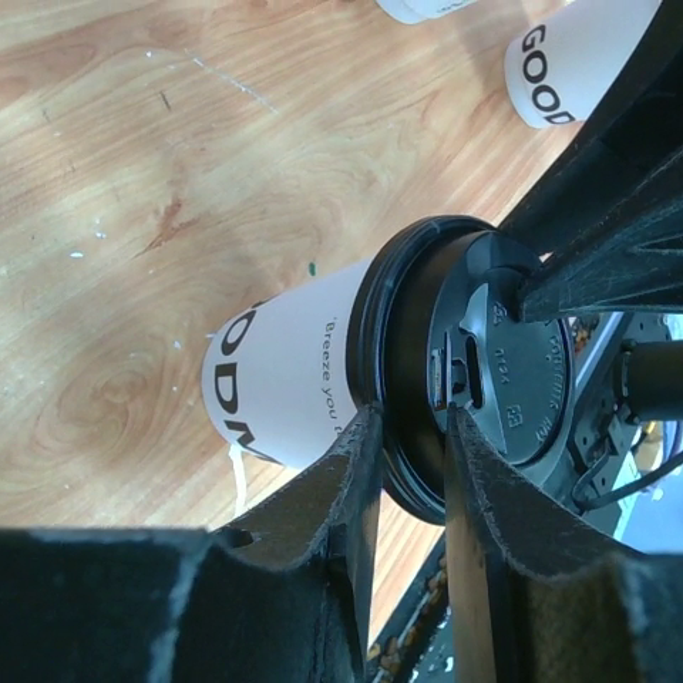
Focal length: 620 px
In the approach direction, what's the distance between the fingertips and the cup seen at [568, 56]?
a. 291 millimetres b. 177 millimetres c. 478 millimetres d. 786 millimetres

a

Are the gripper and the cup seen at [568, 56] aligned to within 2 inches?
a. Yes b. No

b

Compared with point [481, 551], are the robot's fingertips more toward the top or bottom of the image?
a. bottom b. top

b

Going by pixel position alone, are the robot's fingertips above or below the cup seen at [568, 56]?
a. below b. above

a

